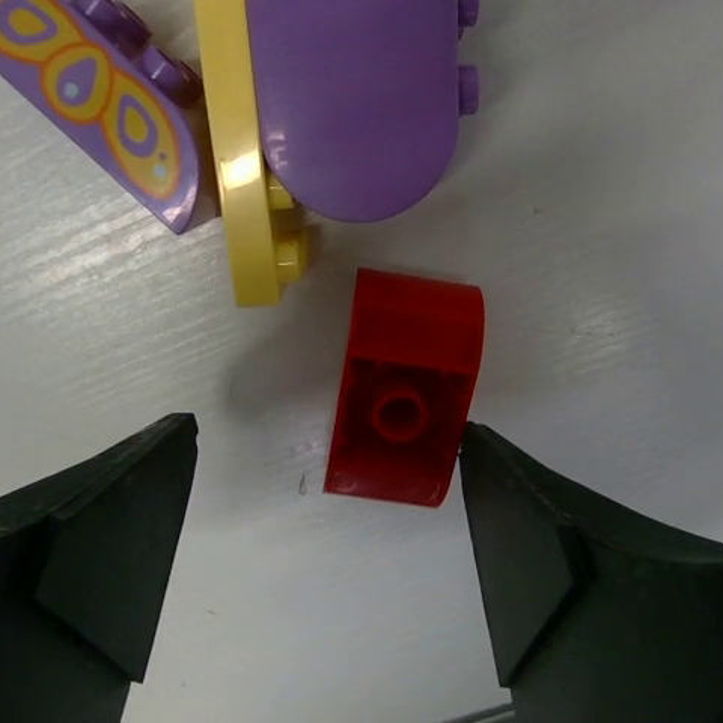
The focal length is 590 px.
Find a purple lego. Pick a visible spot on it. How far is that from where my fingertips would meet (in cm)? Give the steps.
Where the fingertips would meet: at (323, 433), depth ~ 14.9 cm
Purple lego: at (363, 83), depth ~ 11.0 cm
Ahead = object depth - fingertip depth = 11.0 - 14.9 = -3.9 cm
Right of the fingertips ~ 0.9 cm
Down from the fingertips ~ -7.0 cm
Distance = sqrt(ahead**2 + right**2 + down**2) = sqrt((-3.9)**2 + 0.9**2 + (-7.0)**2) = 8.1 cm
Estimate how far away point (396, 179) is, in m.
0.12
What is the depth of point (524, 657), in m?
0.10
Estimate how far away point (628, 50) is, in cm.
13.4
